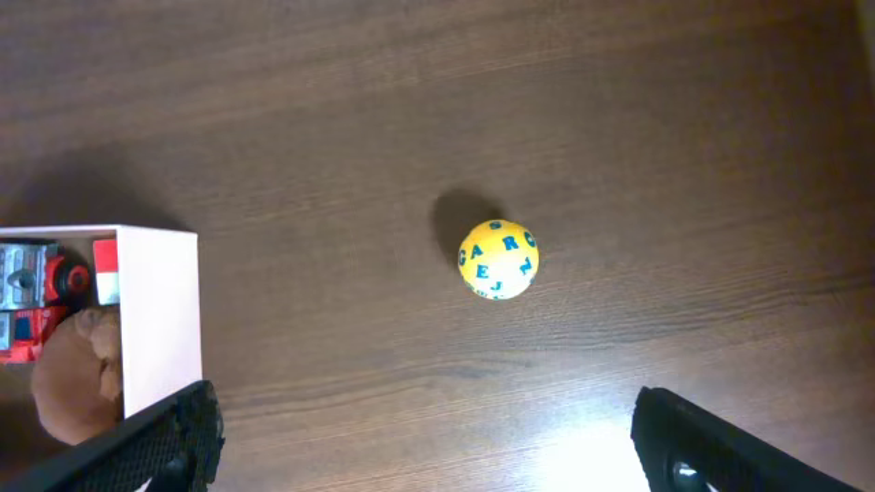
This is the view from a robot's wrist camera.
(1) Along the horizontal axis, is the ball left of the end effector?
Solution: No
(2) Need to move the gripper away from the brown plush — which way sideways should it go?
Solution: right
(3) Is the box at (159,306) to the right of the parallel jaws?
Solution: No
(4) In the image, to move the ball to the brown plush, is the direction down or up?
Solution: down
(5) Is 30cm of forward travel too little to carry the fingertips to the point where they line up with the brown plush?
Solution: No
